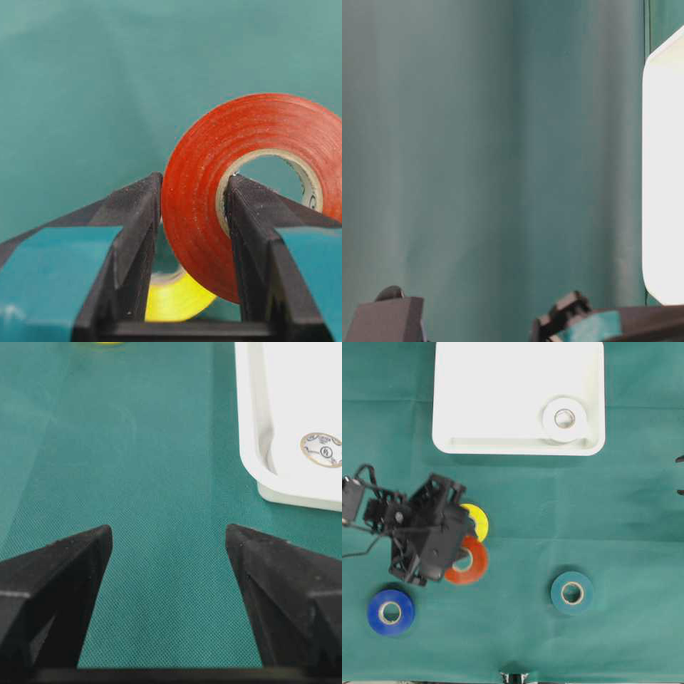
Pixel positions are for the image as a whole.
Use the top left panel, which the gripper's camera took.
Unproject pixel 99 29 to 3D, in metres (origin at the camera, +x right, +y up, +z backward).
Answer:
(-0.042, 0.084, -0.269)

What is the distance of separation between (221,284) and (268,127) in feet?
0.169

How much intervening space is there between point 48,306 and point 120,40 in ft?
0.715

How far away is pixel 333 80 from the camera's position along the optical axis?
0.820 ft

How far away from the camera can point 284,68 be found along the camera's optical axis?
254mm

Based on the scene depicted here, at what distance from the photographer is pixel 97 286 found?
0.077 metres

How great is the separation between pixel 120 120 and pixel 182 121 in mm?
36

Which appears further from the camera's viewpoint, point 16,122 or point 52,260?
point 16,122

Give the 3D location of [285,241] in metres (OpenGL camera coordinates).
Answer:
(0.022, -0.014, -0.088)

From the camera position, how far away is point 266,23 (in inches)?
10.15

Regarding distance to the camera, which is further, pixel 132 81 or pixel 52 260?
pixel 132 81

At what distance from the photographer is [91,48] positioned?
0.268m

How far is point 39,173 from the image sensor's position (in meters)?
0.263

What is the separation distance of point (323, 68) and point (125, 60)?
113 mm

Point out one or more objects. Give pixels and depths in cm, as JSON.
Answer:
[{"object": "red tape", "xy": [271, 178], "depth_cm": 24.8}]

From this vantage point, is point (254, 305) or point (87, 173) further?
point (87, 173)

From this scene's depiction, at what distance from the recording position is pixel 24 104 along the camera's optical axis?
0.269 metres

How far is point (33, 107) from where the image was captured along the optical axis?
0.268 metres
